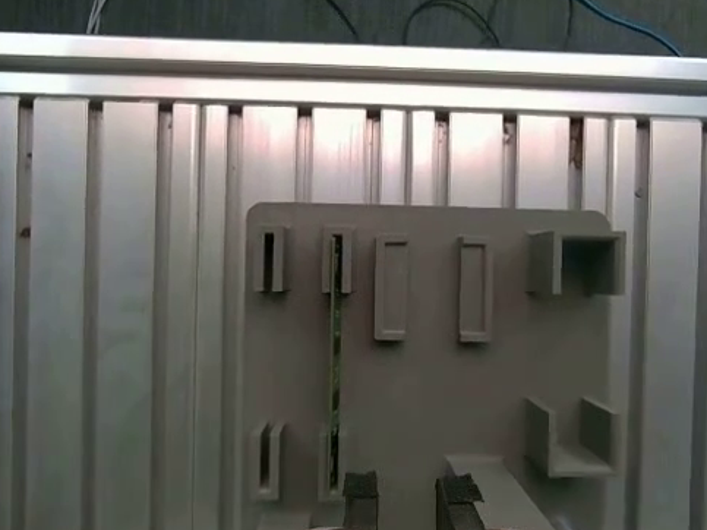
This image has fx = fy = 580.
which one closer to camera, the surface at (x=258, y=34) or the surface at (x=111, y=480)?
A) the surface at (x=111, y=480)
B) the surface at (x=258, y=34)
A
which one closer to camera, the surface at (x=625, y=3) or the grey holder plate seen at (x=419, y=387)?
A) the surface at (x=625, y=3)
B) the grey holder plate seen at (x=419, y=387)
B
Now find how far the surface at (x=453, y=158) is from the grey holder plate seen at (x=419, y=387).
A) 213 mm
B) 132 mm
B
